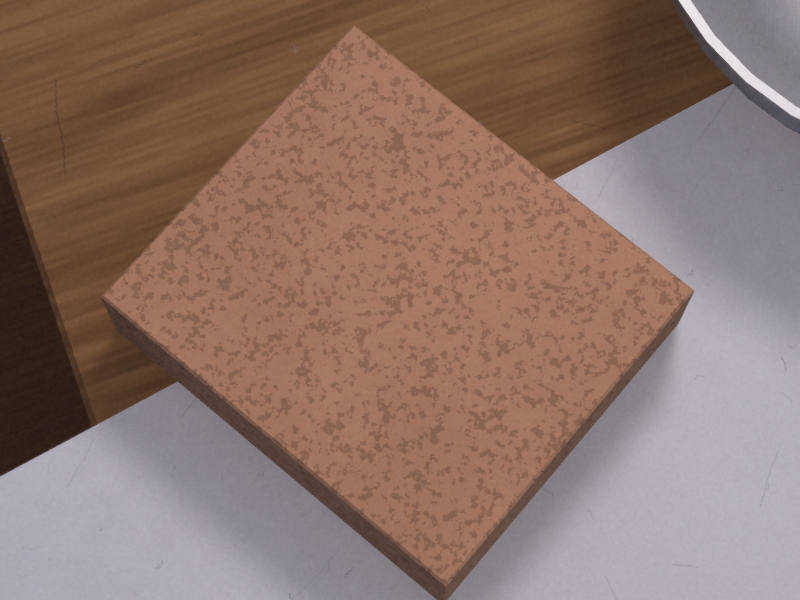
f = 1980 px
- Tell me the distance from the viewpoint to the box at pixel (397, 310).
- Roughly 563 mm from the viewpoint.
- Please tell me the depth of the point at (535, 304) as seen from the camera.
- I'd say 564 mm.
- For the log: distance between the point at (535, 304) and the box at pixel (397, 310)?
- approx 39 mm
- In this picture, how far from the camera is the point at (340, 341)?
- The depth is 561 mm.
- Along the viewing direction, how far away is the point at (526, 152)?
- Close to 616 mm.
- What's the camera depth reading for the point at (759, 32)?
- Close to 616 mm.
